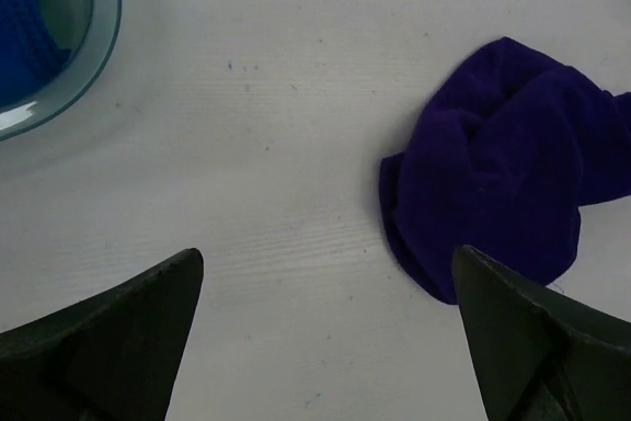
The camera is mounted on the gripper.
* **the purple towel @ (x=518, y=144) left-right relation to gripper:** right
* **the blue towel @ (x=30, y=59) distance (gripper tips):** 18.5 cm
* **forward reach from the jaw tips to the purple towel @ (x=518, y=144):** 17.3 cm
